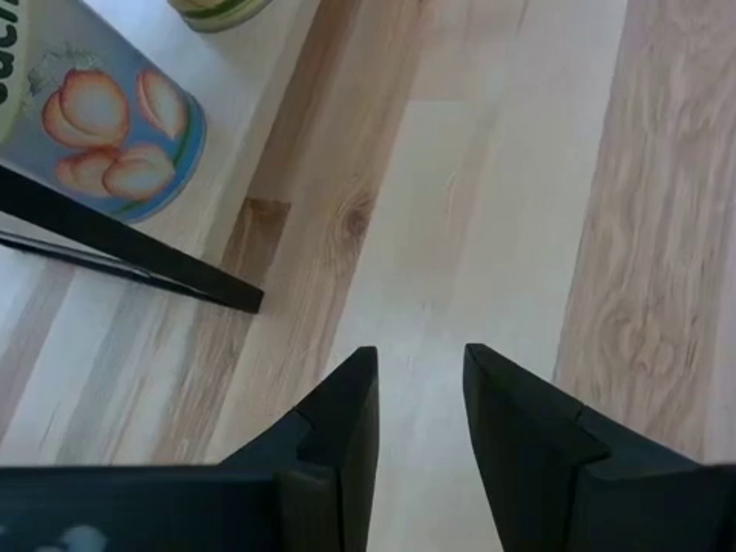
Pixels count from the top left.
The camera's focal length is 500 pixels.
Horizontal and vertical move so the jaws point at the peach can near column 9, row 74 in inches? Answer in a sentence.
For the TCP to aim directly at the peach can near column 9, row 74, the required in-plane correction is 4.6 inches to the left and 2.5 inches up.

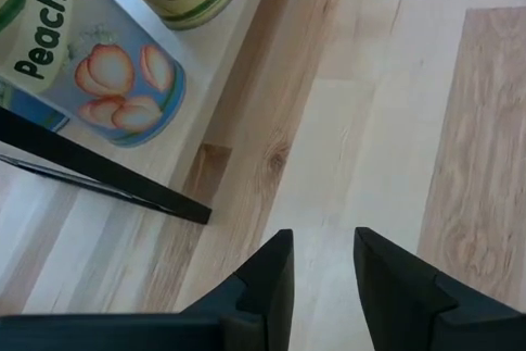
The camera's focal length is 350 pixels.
Horizontal and vertical move so the jaws point at the peach can near column 50, row 33 in inches? Answer in a sentence.
For the TCP to aim directly at the peach can near column 50, row 33, the required in-plane correction is 4.4 inches to the left and 2.5 inches up.

